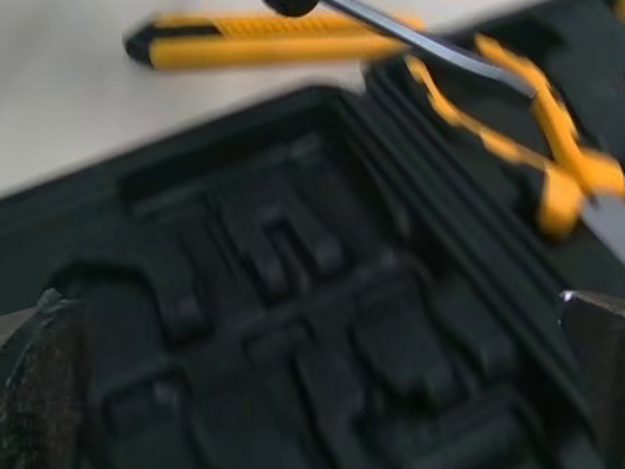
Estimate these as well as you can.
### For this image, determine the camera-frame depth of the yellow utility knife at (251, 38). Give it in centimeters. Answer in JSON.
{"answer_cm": 32}

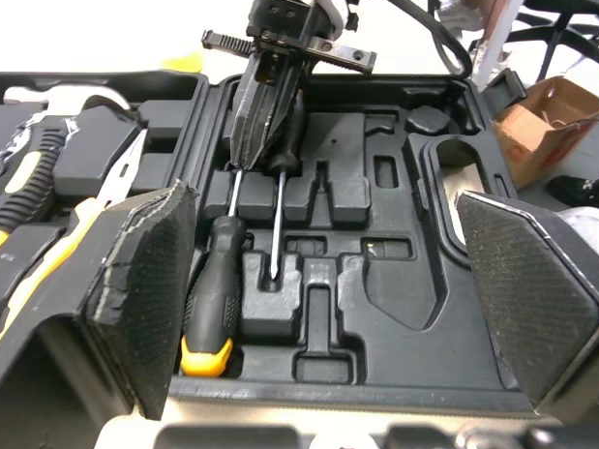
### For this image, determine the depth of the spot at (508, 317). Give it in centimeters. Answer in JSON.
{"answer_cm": 8}

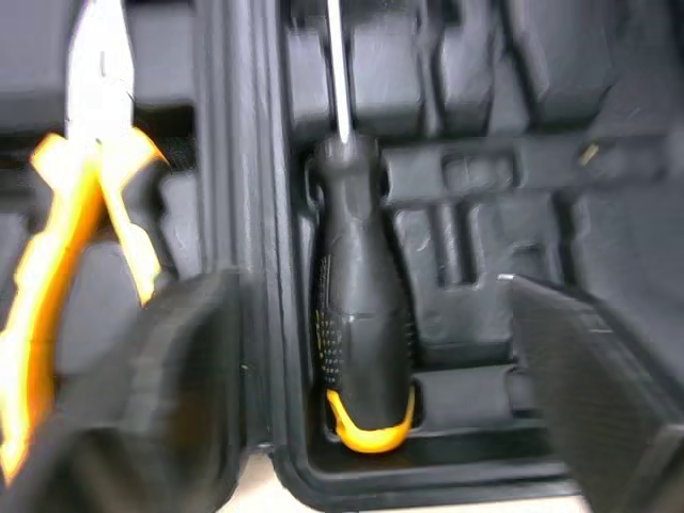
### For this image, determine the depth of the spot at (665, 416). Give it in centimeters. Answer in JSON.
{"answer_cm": 6}

